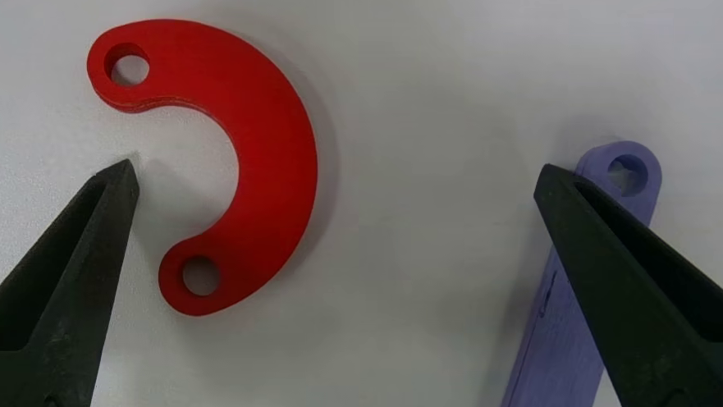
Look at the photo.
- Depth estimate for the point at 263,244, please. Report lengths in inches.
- 4.8 inches
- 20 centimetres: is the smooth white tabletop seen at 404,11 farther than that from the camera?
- no
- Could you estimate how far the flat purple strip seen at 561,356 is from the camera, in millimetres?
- 134 millimetres
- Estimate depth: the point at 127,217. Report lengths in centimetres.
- 11.4 centimetres
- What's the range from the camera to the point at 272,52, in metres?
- 0.129 metres
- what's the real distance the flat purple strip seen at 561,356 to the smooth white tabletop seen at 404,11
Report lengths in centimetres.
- 9.3 centimetres
